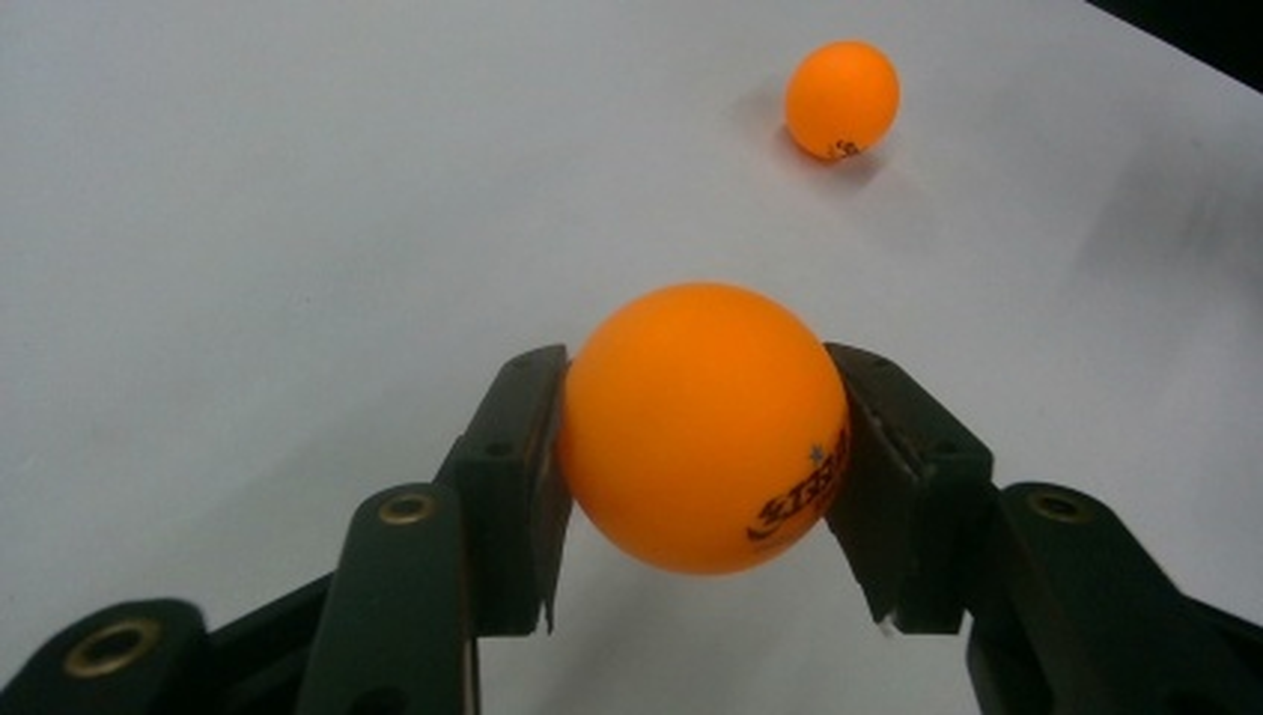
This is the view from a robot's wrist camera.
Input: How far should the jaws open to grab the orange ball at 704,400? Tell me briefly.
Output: Looks like 3 cm.
